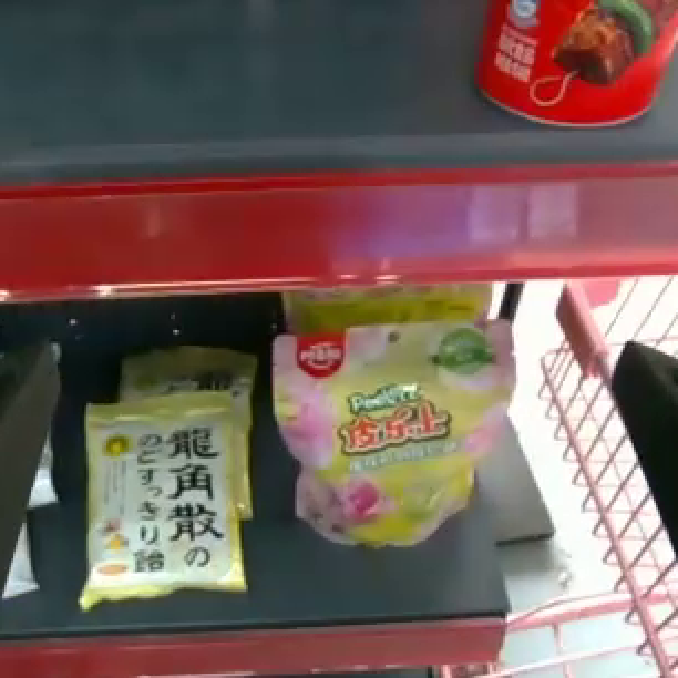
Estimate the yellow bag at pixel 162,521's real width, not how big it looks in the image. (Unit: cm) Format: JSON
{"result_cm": 11.8}
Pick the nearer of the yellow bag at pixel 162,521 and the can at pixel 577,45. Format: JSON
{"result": "can"}
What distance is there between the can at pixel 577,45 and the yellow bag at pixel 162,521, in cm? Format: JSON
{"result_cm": 46.5}
